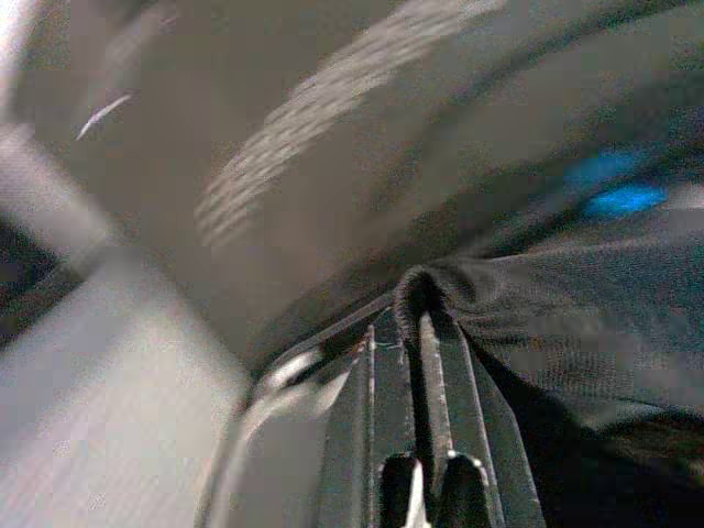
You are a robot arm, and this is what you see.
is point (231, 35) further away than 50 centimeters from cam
nope
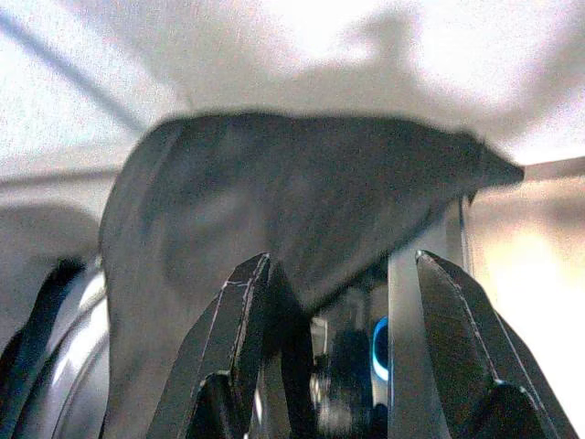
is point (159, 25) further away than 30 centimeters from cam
yep
